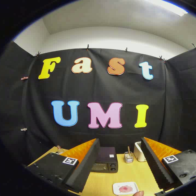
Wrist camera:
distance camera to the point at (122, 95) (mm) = 861
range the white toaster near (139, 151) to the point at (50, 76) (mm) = 1312
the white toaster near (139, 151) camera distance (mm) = 613
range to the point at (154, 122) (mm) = 824
